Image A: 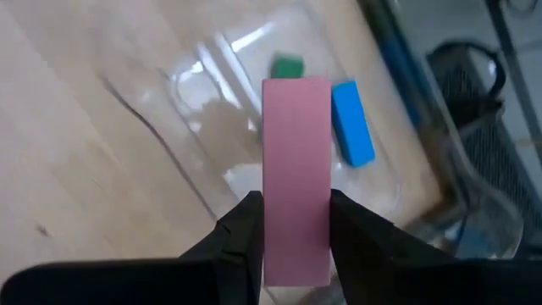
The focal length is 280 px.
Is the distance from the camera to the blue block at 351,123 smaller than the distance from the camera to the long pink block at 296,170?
No
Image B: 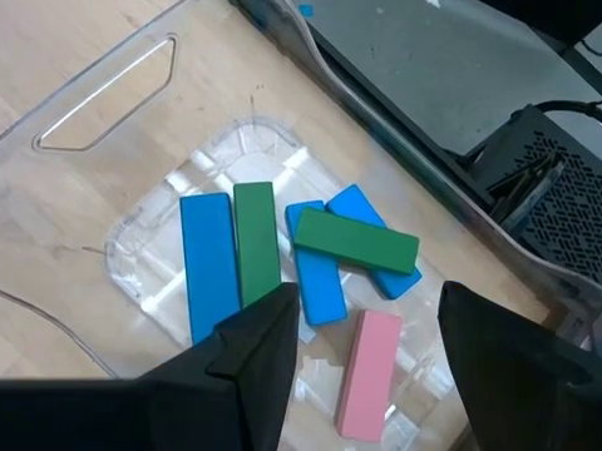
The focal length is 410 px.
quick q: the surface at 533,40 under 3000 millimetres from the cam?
Yes
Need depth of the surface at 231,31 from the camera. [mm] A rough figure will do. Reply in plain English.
The scene depth at the surface at 231,31 is 294 millimetres.
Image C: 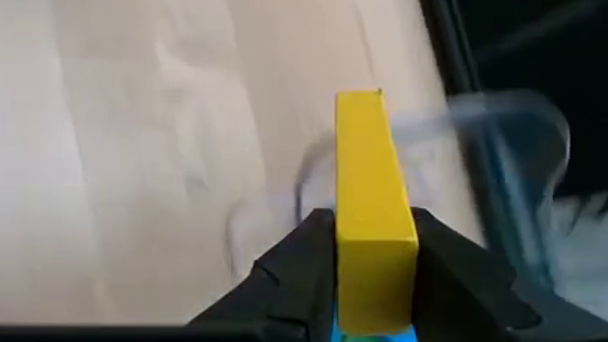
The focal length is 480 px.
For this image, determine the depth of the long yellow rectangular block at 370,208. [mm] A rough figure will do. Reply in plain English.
The estimated depth of the long yellow rectangular block at 370,208 from the camera is 96 millimetres.
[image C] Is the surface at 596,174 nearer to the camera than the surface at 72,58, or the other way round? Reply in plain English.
Looking at the surface at 72,58 and the surface at 596,174, the camera sits closer to the surface at 72,58.
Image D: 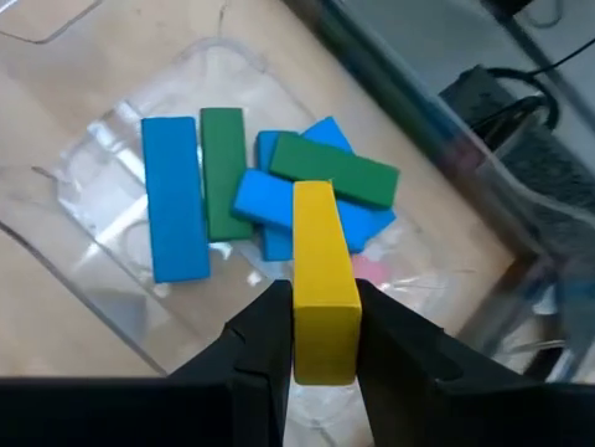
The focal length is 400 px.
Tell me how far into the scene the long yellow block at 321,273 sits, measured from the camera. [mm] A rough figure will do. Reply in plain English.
Measured from the camera, the long yellow block at 321,273 is 98 millimetres away.
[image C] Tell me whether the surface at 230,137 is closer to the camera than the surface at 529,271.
Yes
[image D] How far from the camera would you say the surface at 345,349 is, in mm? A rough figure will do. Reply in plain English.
The depth of the surface at 345,349 is 90 millimetres.
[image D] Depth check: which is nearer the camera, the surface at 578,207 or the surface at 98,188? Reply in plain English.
Between the surface at 578,207 and the surface at 98,188, the one more in the foreground is the surface at 98,188.
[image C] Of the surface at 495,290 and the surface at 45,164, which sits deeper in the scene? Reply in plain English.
Of the surface at 495,290 and the surface at 45,164, the one farther from the camera is the surface at 45,164.
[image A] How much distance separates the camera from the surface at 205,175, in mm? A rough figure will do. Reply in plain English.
The surface at 205,175 has a depth from the camera of 239 millimetres.
